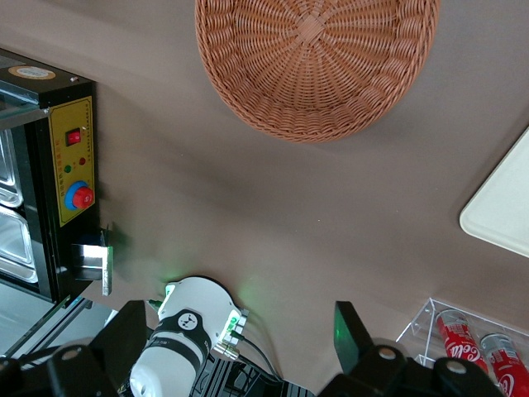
Lining the jaws up with the basket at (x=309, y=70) requires a translation of 7.4 cm right and 18.7 cm up.
In the pointing direction, the distance still to close between the jaws and the basket is 31.9 cm.
